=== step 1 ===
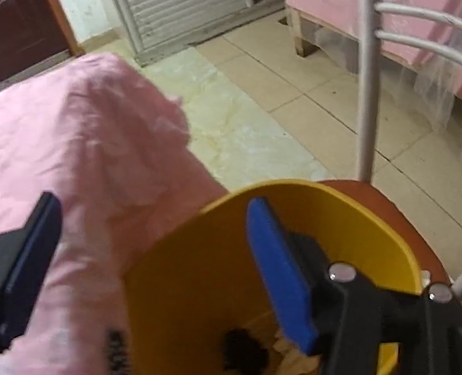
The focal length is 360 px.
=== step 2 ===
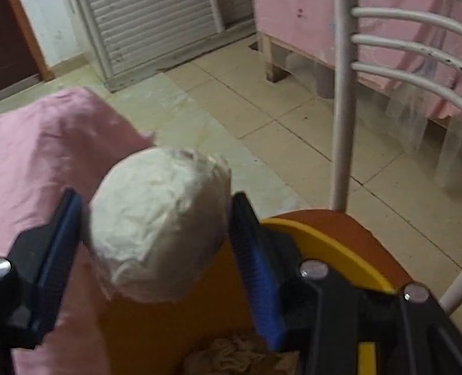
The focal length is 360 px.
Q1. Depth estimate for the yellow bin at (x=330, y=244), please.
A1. ~11.8 inches

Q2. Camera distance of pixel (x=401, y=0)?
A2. ~35.5 inches

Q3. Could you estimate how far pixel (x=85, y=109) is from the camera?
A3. ~13.1 inches

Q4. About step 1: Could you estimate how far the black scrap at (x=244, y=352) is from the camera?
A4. ~16.5 inches

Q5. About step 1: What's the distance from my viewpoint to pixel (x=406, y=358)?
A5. ~2.9 inches

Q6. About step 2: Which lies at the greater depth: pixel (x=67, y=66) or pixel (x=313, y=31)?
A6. pixel (x=67, y=66)

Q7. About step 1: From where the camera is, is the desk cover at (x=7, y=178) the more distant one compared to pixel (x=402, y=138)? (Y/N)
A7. N

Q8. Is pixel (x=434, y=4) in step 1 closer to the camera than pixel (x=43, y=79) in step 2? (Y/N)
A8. Y

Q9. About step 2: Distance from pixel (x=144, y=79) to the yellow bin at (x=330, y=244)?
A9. ~72.5 inches

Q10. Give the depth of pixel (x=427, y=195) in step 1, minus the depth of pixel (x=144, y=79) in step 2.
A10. -35.9 inches

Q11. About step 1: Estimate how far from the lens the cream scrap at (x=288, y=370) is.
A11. ~15.4 inches

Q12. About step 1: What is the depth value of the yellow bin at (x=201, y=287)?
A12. ~15.0 inches

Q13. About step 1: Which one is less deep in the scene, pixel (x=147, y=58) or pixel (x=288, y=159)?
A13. pixel (x=288, y=159)

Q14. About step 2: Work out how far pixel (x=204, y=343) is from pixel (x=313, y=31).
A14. ~45.9 inches

